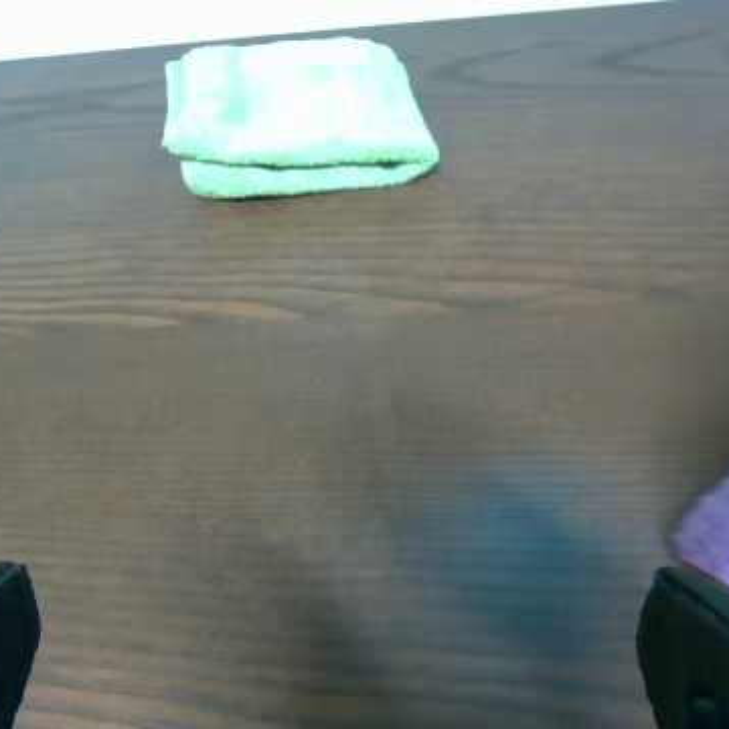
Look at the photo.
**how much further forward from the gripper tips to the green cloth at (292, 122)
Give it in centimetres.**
32.8 centimeters.

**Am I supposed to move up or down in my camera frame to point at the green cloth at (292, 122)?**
Up.

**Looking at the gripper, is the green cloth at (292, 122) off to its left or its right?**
Left.

